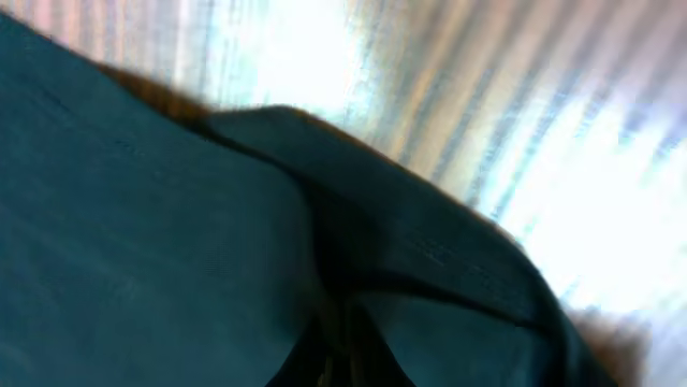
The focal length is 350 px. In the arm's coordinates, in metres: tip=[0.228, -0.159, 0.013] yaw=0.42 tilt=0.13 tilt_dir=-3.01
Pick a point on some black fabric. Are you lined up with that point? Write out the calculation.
Black fabric: pixel (232, 254)
Where the gripper would land: (347, 276)
Gap right in the image ≈ -0.039 m
Gap up in the image ≈ 0.002 m
Image right, in the arm's axes = (cos(yaw), sin(yaw)) = (cos(0.42), sin(0.42)) = (0.913, 0.408)
Image up, in the arm's axes = (-sin(yaw), cos(yaw)) = (-0.408, 0.913)
Move = gap right × image right + gap up × image up = -0.039 × (0.913, 0.408) + 0.002 × (-0.408, 0.913) = (-0.036, -0.014) m
New position = tip + move = (0.228, -0.159) + (-0.036, -0.014) = (0.192, -0.173) m
Length of the move = √((-0.036)² + (-0.014)²) = 0.039 m
Lined up (within 0.02 m)? 0.039 ≥ 0.02, so no
